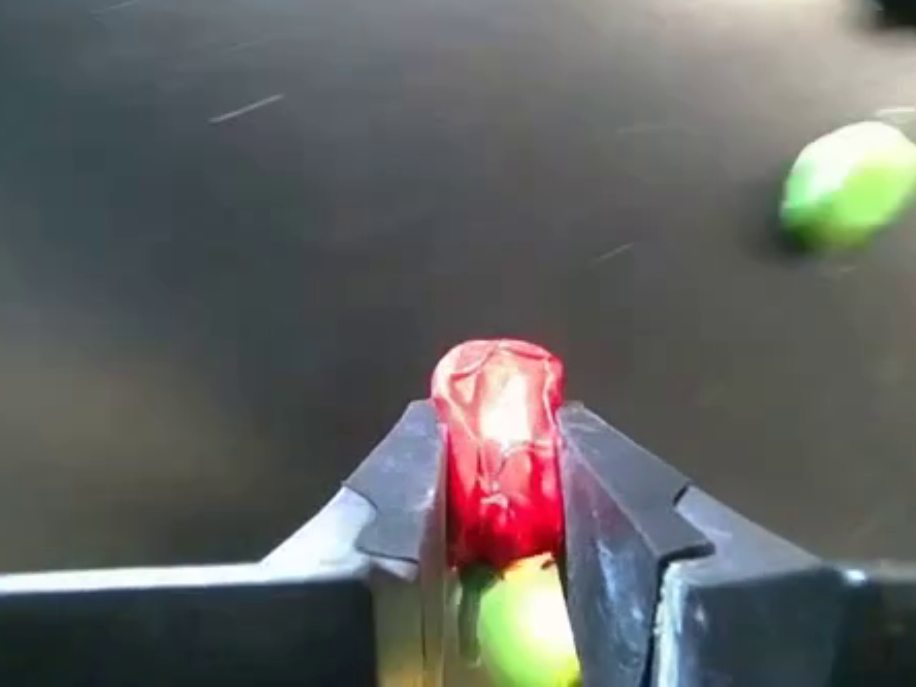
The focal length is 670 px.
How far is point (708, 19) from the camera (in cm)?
23.3
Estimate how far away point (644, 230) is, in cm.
21.3
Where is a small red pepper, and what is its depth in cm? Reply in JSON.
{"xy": [498, 378], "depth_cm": 10.6}
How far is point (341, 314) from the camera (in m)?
0.189
